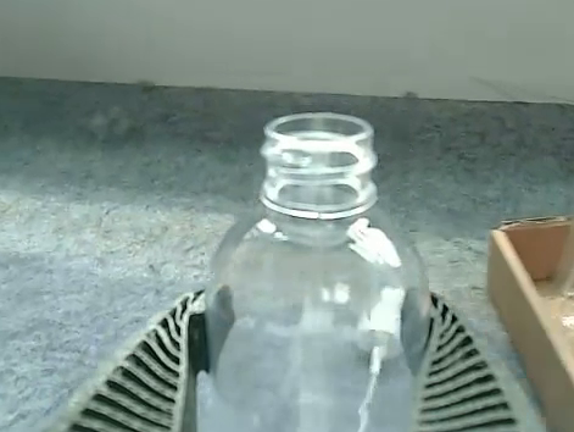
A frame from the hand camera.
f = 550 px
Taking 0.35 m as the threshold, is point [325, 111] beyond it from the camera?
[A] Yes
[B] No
A
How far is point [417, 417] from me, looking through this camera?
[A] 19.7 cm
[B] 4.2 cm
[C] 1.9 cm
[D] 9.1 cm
D
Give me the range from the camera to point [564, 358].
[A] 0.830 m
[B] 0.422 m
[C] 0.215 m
C
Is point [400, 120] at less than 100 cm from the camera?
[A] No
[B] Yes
B
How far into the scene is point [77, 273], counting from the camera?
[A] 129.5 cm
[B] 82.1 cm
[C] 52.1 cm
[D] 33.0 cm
D
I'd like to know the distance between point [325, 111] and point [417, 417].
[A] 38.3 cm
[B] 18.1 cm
A
